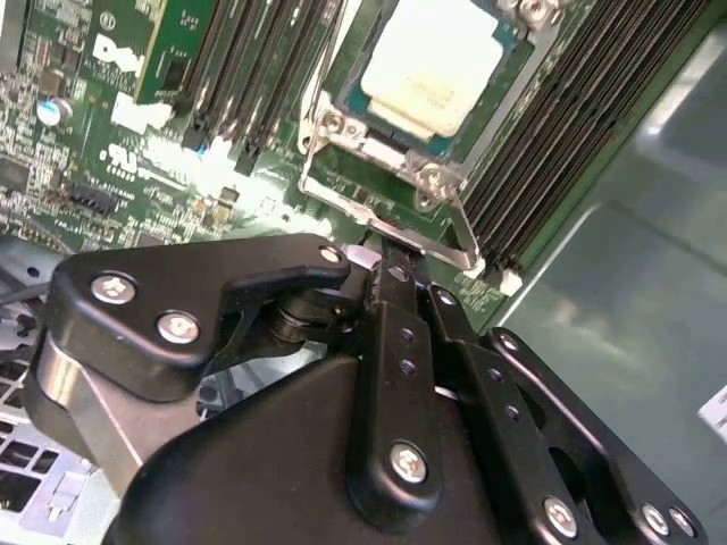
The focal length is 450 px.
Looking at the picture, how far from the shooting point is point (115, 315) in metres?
0.065

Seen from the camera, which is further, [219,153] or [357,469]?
[219,153]

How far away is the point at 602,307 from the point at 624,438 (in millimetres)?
50

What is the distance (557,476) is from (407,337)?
3.6cm

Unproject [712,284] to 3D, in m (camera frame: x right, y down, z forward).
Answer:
(0.106, 0.004, 0.135)

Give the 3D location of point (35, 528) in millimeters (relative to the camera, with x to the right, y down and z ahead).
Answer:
(-121, 96, 166)

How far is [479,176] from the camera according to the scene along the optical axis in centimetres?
19.2

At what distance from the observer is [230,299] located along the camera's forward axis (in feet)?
0.282

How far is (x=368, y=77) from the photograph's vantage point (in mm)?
165

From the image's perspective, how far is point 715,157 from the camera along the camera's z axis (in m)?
0.152

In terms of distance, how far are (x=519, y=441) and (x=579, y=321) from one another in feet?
0.381

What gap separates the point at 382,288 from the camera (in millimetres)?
112

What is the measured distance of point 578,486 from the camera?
0.093m

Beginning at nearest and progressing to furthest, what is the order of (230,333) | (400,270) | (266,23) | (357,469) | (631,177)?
(357,469) < (230,333) < (400,270) < (266,23) < (631,177)

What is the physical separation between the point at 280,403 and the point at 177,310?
0.073ft

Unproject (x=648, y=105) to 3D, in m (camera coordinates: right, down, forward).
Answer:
(0.118, -0.068, 0.183)

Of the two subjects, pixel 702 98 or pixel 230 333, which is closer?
pixel 230 333

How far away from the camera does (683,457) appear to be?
0.401 feet

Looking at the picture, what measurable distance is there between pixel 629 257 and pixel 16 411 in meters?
0.263

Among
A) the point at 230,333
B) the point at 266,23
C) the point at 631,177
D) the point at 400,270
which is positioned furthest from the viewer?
the point at 631,177

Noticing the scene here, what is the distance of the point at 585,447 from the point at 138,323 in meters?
0.091

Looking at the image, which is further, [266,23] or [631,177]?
[631,177]

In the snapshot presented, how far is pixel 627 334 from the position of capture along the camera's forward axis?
6.09 inches
